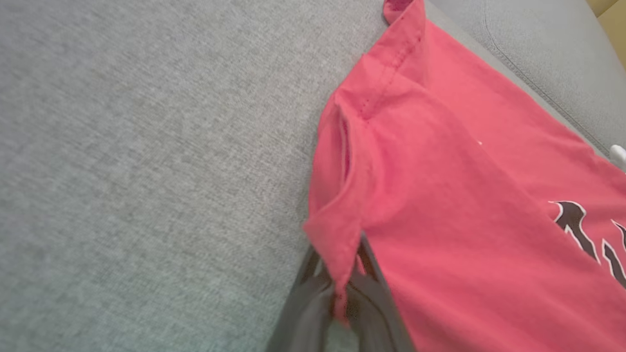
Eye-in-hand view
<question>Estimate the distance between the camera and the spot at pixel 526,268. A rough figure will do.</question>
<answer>Roughly 13 centimetres</answer>
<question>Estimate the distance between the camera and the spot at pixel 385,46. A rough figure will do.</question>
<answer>Roughly 16 centimetres</answer>
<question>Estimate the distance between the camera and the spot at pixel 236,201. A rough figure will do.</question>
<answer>Roughly 11 centimetres</answer>
